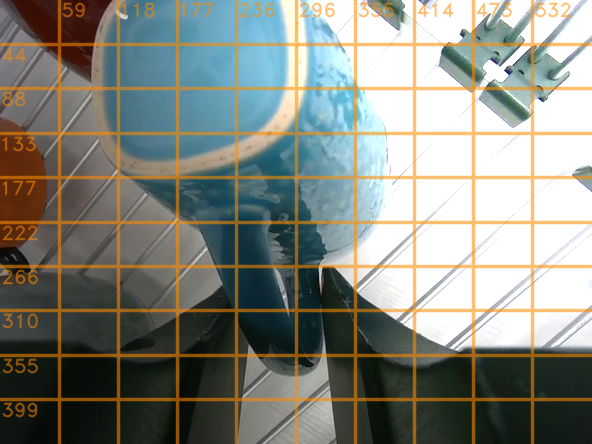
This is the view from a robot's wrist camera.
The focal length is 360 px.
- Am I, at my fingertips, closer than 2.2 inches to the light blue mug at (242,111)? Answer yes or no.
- no
